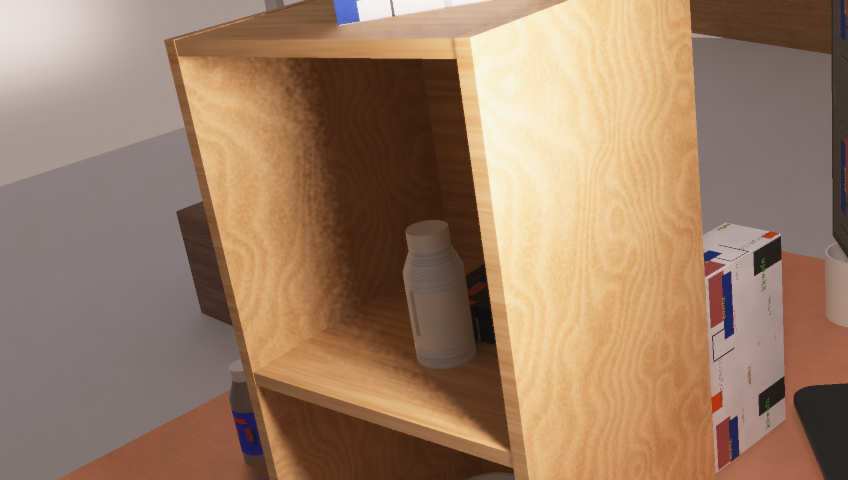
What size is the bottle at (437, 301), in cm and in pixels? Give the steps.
Physical size: about 10.6 cm
Endpoints: (425, 221), (448, 368)
Apparent size = sqrt((448 - 425)^2 + (368 - 221)^2) = 149 px
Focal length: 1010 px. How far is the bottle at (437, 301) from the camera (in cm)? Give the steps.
Distance from the camera = focal length * physical size / apparent size = 1010 * 10.6 / 149 = 71.9 cm
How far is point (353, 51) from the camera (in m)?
0.57
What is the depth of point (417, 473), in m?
0.92
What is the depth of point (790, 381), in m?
1.12
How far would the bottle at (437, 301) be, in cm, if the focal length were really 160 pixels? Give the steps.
Distance from the camera = focal length * physical size / apparent size = 160 * 10.6 / 149 = 11.4 cm
